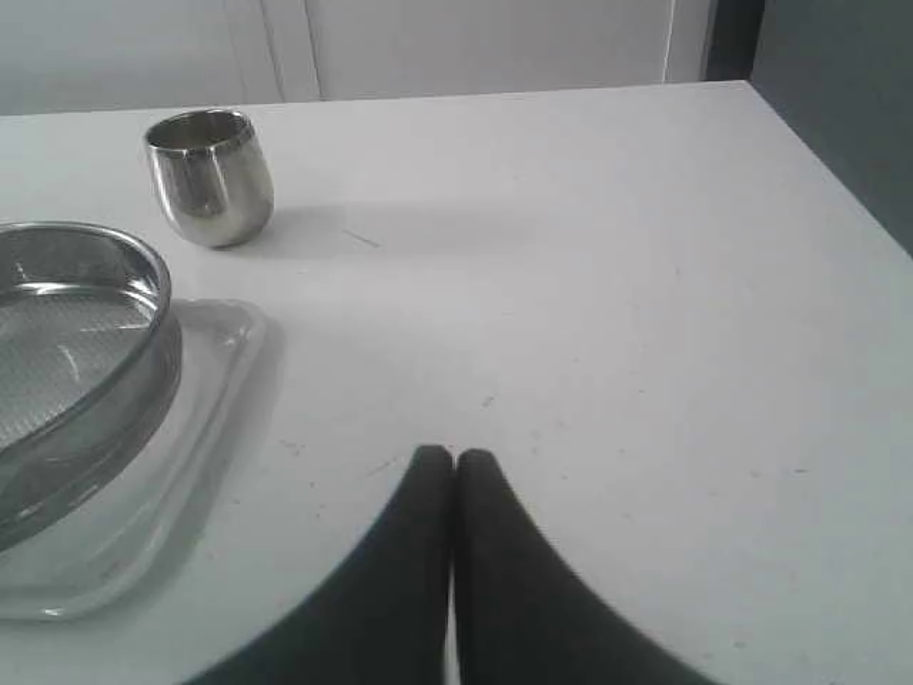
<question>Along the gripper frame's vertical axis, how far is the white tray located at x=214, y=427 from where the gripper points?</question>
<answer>10.6 cm down</answer>
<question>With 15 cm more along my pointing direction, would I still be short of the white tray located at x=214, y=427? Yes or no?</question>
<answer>yes</answer>
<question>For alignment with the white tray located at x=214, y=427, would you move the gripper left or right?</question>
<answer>left</answer>
